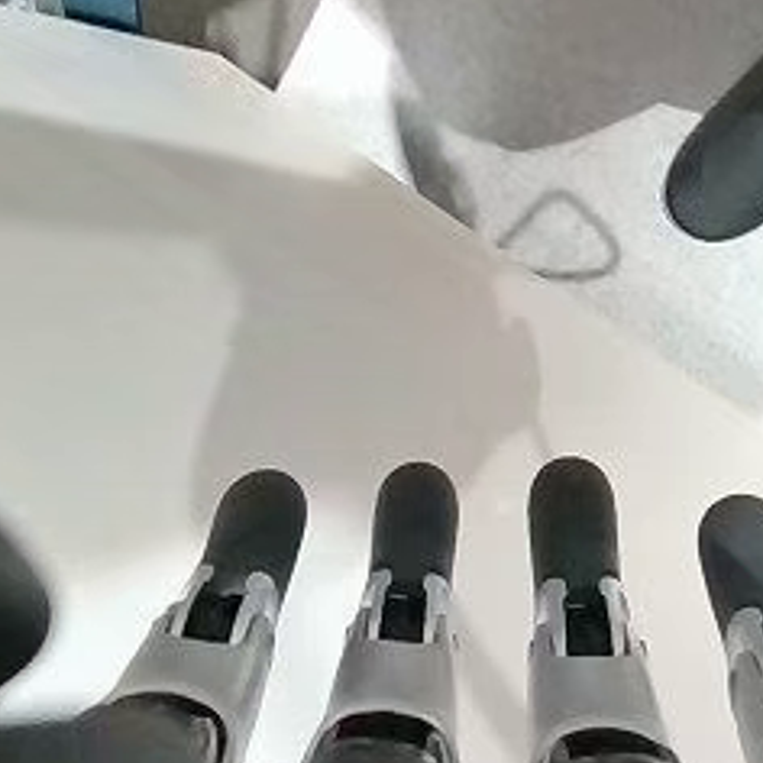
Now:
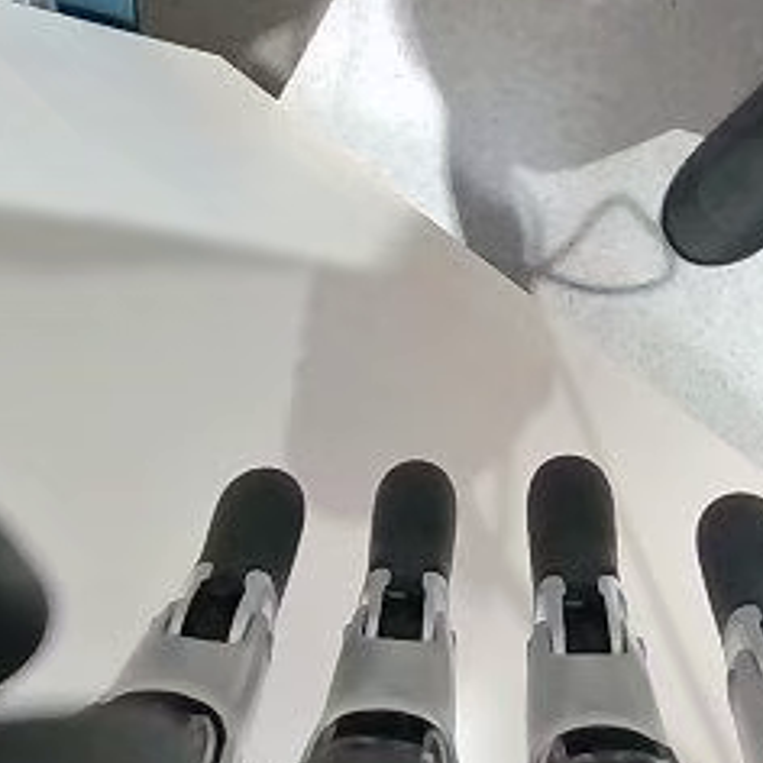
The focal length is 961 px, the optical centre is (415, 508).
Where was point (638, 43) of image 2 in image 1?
[635, 23]
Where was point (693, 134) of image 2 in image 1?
[687, 110]
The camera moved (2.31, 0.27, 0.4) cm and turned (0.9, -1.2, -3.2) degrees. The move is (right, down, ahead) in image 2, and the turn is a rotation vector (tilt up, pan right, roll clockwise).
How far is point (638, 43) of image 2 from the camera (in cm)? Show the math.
Match in image 1: (635, 23)
Lens distortion: small
Corrected for the turn = (635, 23) rotated by (-0.9, 1.2, 3.2) degrees = (681, 53)
Disparity in x = 681 − 638 = 43 px
Pixels from centre = 681 − 415 = 266 px
Depth = (focal length × move right − pixels from centre × move ahead) ÷ disparity = (961 × 2.31 − 266 × 0.4) ÷ 43 = (2219.91 − 106.4) ÷ 43 = 2113.51 ÷ 43 = 49.2 cm
